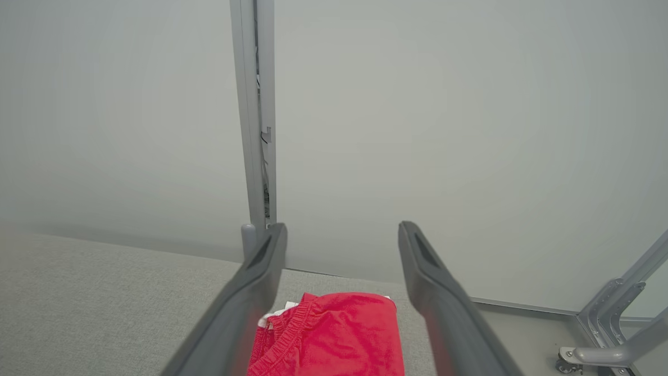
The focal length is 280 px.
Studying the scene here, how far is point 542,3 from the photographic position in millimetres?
425

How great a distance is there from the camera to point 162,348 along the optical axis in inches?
12.18

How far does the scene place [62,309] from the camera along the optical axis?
33.7 cm

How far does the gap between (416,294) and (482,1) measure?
525 mm

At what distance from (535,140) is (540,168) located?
65mm

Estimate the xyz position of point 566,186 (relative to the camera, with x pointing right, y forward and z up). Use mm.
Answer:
(475, 548, 4)

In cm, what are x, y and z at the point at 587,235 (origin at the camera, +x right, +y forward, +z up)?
(56.7, 58.7, -10.5)

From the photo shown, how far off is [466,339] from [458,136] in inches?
21.43

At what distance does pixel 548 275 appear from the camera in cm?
65.7

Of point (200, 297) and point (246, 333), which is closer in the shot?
point (246, 333)

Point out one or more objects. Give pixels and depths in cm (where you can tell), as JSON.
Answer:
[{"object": "small caster", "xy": [564, 364]}, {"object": "angled metal frame leg", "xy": [626, 295], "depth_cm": 62.6}]

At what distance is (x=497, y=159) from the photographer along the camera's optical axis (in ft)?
1.80

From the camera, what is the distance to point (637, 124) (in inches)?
18.57

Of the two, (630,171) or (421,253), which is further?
(630,171)

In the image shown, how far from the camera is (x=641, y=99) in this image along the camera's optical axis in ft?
1.49

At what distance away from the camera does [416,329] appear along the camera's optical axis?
0.37 meters

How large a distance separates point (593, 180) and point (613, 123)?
11.4cm

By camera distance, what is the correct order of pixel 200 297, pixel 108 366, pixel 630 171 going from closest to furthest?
pixel 108 366 → pixel 200 297 → pixel 630 171
